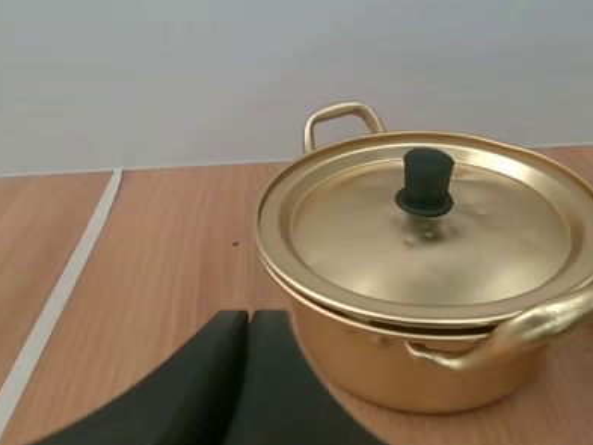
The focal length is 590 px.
Q1. Is the spot at pixel (141, 320) nearer the camera than the spot at pixel (290, 362), or is it the reverse? Use a full sentence.
A1. In the comparison between the spot at pixel (141, 320) and the spot at pixel (290, 362), the closer to the camera is the spot at pixel (290, 362).

Q2. Which is closer to where the photo was taken from, the spot at pixel (358, 386) or the spot at pixel (228, 328)? Use a full sentence.
A2. Looking at the spot at pixel (358, 386) and the spot at pixel (228, 328), the camera sits closer to the spot at pixel (228, 328).

Q3. how far away is the spot at pixel (147, 225) from the camera in this shot
Give it in cm. Use a full sentence.
A3. From the viewpoint of this photo, the spot at pixel (147, 225) is 42.2cm away.

Q4. What's the camera depth reading for the spot at pixel (257, 50)? Give it in cm. Use a full sentence.
A4. In camera coordinates, the spot at pixel (257, 50) has a depth of 44.0cm.

Q5. Estimate how far from the lens the spot at pixel (156, 187) is. Give it in cm. Use a full sentence.
A5. The range from the camera to the spot at pixel (156, 187) is 46.7cm.

Q6. I need the actual distance from the spot at pixel (228, 328) to the spot at pixel (257, 50), not the on-screen one. Give it in cm. Use a full sentence.
A6. The estimated distance from the spot at pixel (257, 50) to the spot at pixel (228, 328) is 36.1cm.

